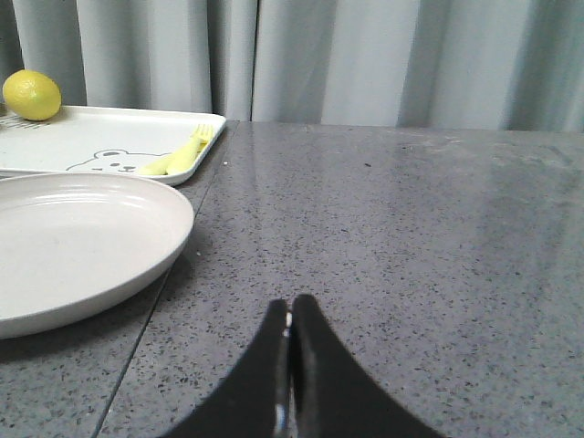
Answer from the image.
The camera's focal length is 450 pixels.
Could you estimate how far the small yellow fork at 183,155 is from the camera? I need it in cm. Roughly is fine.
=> 48 cm
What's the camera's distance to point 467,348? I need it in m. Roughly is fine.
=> 0.25 m
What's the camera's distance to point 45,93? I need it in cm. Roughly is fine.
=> 59 cm
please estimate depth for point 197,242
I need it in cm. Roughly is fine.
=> 34 cm
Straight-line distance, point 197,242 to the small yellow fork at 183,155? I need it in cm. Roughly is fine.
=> 17 cm
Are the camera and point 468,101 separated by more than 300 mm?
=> yes
